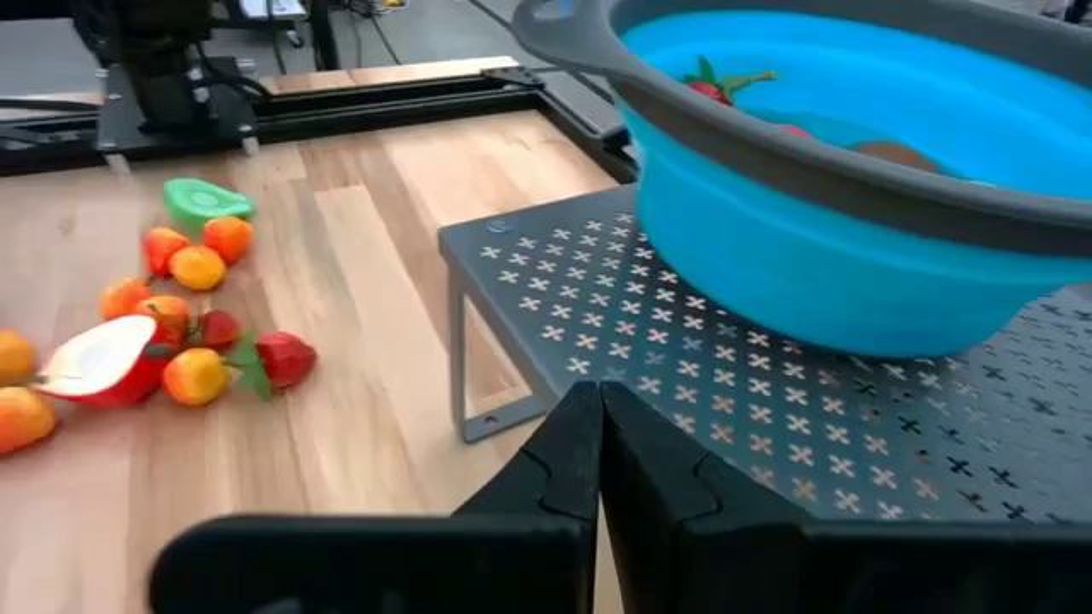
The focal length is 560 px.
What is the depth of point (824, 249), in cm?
15.0
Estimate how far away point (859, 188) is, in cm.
13.2
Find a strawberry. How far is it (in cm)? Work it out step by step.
Pixel: (290, 357)
Edge pixels: (276, 332), (299, 380)
Apparent size = sqrt((299 - 276)**2 + (380 - 332)**2) = 53 px
Real size ~ 3.1 cm
Depth = focal length * real size / apparent size = 560 * 3.1 / 53 = 32.8 cm
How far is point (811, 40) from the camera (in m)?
0.275
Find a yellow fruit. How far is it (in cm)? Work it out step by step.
Pixel: (198, 266)
Edge pixels: (197, 246), (197, 289)
Apparent size = 289 - 246 = 43 px
Real size ~ 2.9 cm
Depth = focal length * real size / apparent size = 560 * 2.9 / 43 = 37.8 cm
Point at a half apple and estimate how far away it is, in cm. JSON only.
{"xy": [104, 369], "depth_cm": 29.1}
